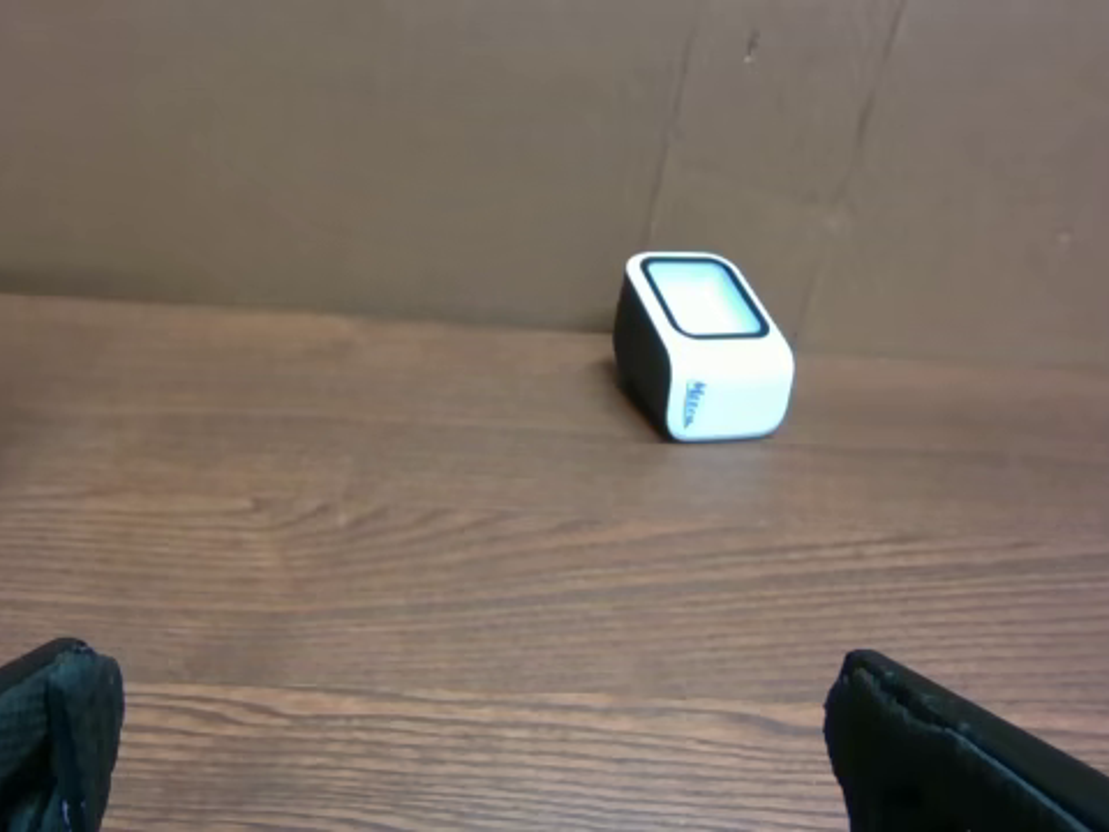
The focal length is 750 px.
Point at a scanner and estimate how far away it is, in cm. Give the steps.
Position in the image: (708, 345)
Edge pixels: (613, 347), (789, 347)
Size in pixels = 789 − 613 = 176 px
True size ≈ 11.7 cm
Distance = focal length × true size ÷ size in pixels = 750 × 11.7 ÷ 176 = 49.9 cm
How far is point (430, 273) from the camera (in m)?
0.616
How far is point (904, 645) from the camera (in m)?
0.345
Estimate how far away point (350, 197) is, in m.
0.585
